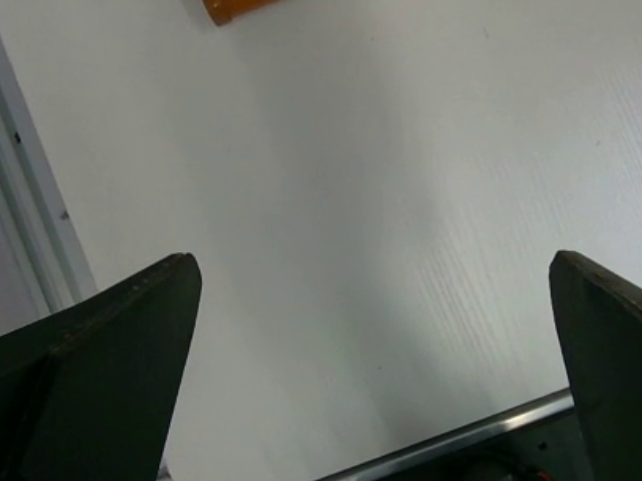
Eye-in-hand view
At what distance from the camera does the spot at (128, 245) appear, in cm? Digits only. 49.2
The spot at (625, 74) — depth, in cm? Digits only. 43.6
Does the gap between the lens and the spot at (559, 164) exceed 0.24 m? Yes
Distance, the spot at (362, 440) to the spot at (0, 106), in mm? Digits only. 394
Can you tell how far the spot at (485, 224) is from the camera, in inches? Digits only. 18.1
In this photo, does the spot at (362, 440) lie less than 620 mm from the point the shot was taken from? Yes
